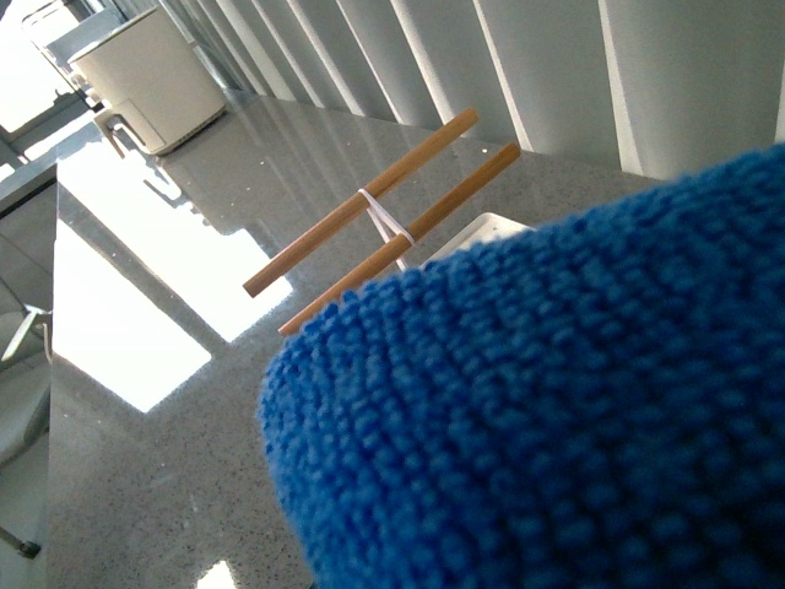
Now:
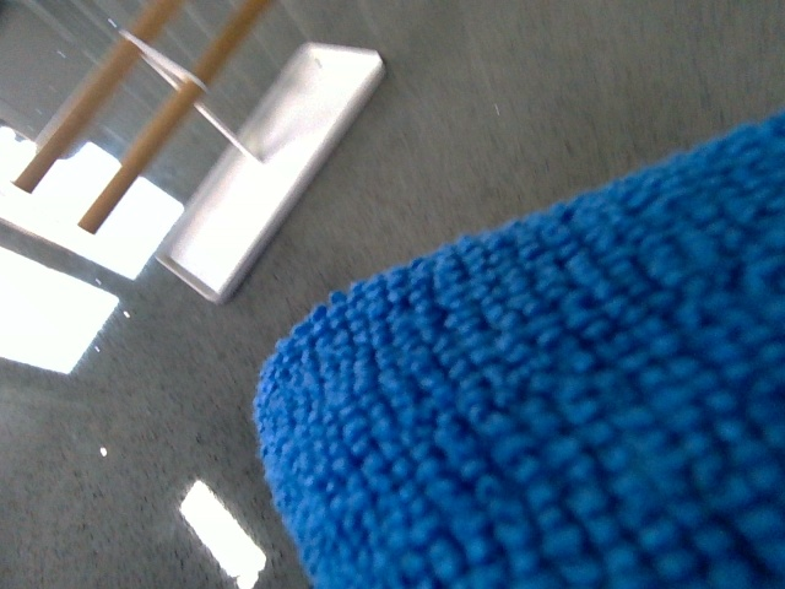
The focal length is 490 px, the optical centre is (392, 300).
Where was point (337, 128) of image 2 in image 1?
hidden
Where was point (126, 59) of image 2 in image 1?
[354, 208]
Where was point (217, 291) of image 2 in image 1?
hidden
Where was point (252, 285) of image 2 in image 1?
hidden
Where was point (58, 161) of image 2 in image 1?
[279, 275]
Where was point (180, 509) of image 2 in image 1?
out of view
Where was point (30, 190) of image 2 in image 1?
[251, 294]
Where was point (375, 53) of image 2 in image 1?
hidden
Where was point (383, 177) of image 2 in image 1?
hidden
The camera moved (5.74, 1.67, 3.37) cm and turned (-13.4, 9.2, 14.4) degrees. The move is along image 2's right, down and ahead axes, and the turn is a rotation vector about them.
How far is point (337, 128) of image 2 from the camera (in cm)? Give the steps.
Match in image 1: hidden, so can't triangulate
Depth ≈ 39.7 cm
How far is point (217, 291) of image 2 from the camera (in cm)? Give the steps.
Match in image 1: hidden, so can't triangulate
Depth ≈ 38.1 cm
